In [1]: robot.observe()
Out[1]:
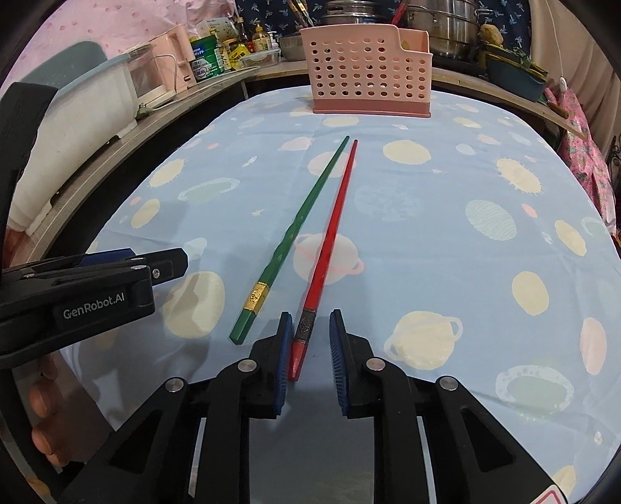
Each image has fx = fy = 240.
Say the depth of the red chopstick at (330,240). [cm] 15.9 centimeters
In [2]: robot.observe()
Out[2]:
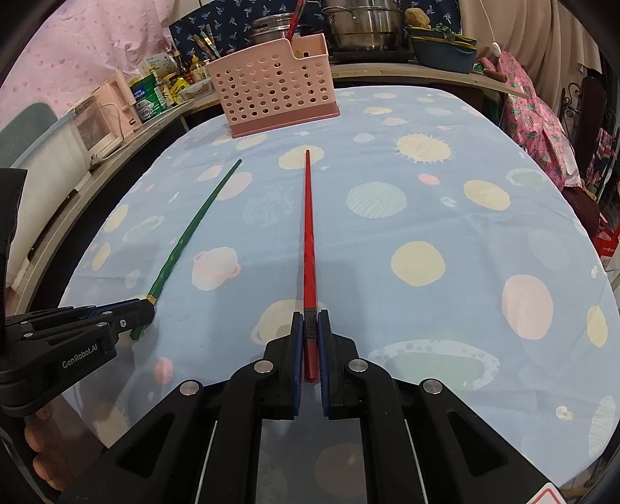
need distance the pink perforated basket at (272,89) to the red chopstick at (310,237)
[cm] 27.5 centimeters
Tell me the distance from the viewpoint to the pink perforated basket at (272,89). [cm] 29.0 centimeters
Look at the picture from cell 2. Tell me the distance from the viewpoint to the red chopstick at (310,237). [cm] 16.8 centimeters
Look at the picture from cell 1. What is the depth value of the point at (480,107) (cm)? 33.0 centimeters
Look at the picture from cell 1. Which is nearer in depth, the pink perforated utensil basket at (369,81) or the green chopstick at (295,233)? the green chopstick
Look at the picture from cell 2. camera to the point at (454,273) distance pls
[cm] 13.1 centimeters
